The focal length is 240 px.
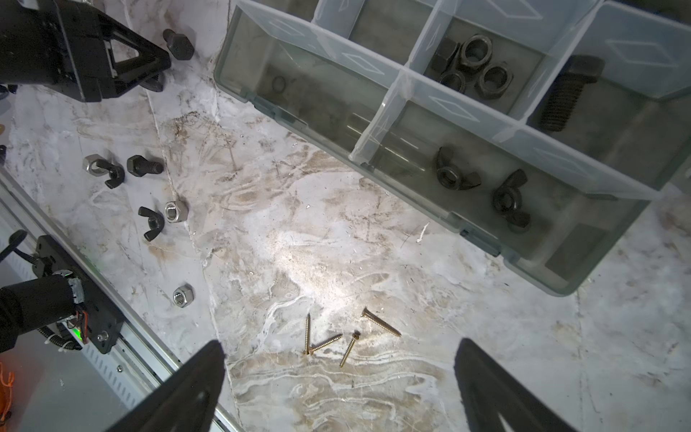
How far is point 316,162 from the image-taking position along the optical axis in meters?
0.24

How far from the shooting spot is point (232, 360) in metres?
0.29

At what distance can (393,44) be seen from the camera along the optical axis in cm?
20.4

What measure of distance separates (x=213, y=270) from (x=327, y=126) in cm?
20.5

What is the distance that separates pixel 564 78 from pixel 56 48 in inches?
14.74

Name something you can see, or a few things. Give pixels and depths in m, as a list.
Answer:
- containers [382, 123]: 0.175 m
- screw [564, 94]: 0.159 m

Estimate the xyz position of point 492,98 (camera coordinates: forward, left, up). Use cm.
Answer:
(18.1, -11.3, 8.0)

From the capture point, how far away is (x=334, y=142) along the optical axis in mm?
228

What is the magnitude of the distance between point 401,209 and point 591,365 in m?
0.18

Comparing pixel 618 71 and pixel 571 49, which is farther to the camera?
pixel 618 71

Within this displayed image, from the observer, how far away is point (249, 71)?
0.24 meters

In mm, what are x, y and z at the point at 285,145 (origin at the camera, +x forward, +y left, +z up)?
(245, 56, 64)

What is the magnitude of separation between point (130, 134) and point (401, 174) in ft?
1.13

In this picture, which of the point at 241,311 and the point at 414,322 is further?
the point at 241,311

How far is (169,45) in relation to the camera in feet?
0.83

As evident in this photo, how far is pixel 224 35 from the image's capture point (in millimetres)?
256

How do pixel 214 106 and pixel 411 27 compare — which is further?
pixel 214 106

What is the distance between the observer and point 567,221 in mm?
179
